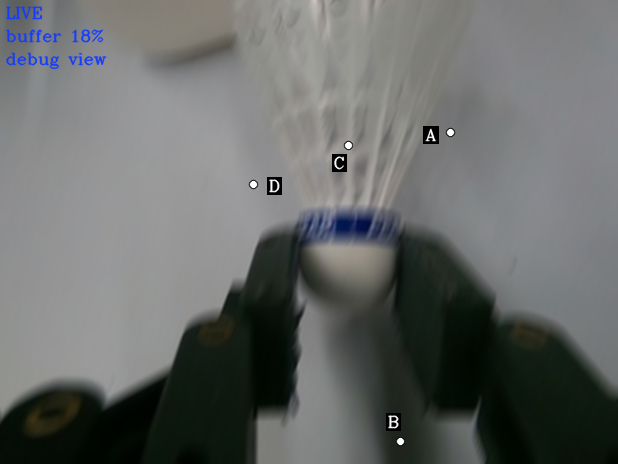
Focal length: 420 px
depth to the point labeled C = 0.082 m
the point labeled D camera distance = 0.146 m
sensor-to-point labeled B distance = 0.106 m
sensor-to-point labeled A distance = 0.139 m
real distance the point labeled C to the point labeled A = 0.071 m
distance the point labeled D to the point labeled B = 0.091 m
